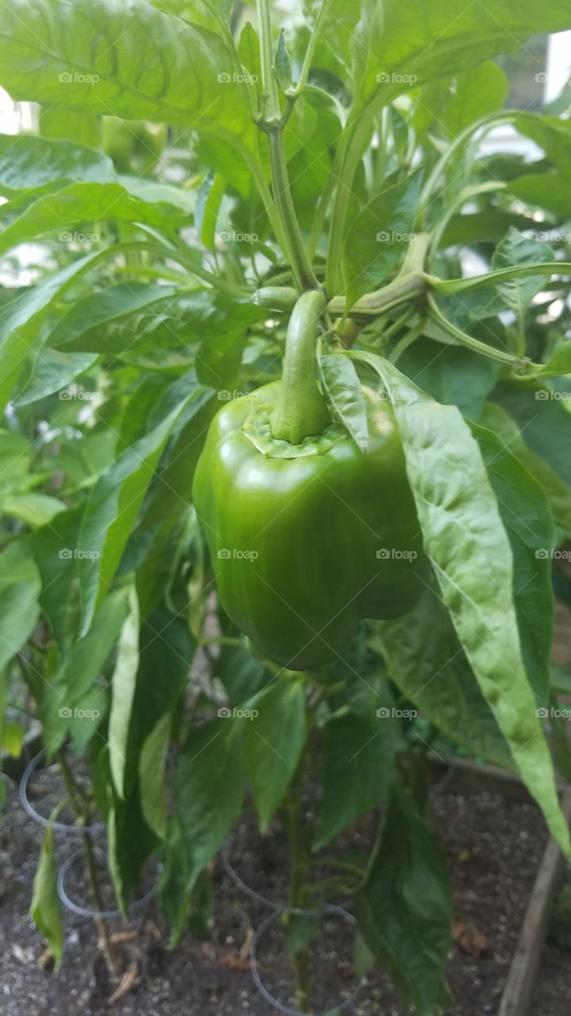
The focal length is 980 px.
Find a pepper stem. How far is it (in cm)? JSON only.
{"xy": [301, 375], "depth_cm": 30.2}
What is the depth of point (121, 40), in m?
0.301
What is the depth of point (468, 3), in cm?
29.6
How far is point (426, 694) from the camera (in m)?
0.427
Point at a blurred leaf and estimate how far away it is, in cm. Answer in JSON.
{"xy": [48, 898], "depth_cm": 63.1}
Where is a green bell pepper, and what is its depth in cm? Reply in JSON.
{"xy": [306, 511], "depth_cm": 30.6}
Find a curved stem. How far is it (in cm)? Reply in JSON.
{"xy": [344, 199], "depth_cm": 34.2}
